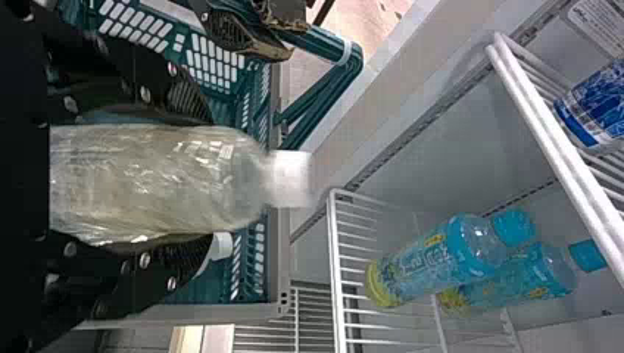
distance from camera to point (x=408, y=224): 57.2 cm
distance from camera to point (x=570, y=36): 29.6 cm
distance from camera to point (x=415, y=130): 39.3 cm
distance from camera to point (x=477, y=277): 30.7 cm
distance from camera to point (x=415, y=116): 37.4 cm
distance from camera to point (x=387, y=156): 43.6 cm
